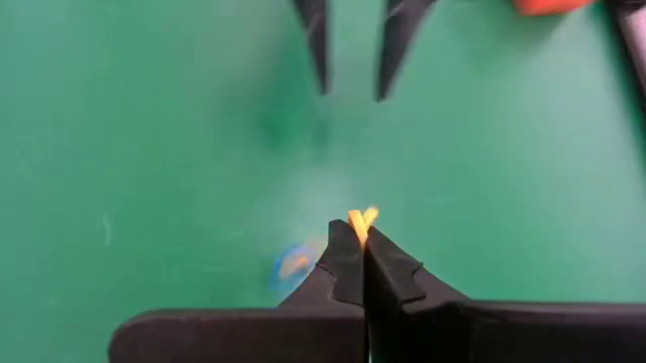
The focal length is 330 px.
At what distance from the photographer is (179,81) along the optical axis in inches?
9.83

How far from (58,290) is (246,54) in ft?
0.69

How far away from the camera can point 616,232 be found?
0.33 meters

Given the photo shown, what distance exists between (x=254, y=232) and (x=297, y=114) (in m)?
0.10

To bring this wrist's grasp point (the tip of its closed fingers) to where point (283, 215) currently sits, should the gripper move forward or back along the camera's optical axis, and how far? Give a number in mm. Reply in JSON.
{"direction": "forward", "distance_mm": 131}

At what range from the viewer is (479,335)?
0.04 metres

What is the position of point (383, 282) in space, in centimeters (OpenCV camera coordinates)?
(1.3, 2.3, 7.4)

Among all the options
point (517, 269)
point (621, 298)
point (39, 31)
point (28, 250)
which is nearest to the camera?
point (28, 250)

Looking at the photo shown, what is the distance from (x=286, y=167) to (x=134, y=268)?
0.12 m

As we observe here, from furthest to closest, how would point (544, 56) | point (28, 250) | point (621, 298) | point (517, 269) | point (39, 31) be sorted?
1. point (544, 56)
2. point (621, 298)
3. point (517, 269)
4. point (39, 31)
5. point (28, 250)

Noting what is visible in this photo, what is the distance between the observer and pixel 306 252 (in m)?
0.24

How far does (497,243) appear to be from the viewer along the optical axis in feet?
0.93

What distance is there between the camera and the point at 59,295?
0.623ft

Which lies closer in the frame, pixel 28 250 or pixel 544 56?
pixel 28 250

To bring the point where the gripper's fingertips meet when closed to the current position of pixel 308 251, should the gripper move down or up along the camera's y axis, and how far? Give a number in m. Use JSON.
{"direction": "down", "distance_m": 0.031}

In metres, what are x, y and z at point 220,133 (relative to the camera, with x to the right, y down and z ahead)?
(-0.080, -0.037, 0.246)

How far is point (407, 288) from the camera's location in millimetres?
65

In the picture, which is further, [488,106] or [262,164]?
[488,106]

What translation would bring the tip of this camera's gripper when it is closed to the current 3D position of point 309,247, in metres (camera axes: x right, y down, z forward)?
(-0.024, 0.028, 0.129)

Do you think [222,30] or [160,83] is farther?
[222,30]

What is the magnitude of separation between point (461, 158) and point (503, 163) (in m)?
0.05

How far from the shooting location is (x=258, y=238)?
0.757 ft

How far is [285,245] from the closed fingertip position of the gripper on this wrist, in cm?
13.4

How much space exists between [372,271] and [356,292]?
0.059ft

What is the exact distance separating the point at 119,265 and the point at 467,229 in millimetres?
262

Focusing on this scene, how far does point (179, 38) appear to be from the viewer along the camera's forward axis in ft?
0.85

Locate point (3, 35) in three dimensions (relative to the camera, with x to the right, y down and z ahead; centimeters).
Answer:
(-22.4, -10.2, 22.5)
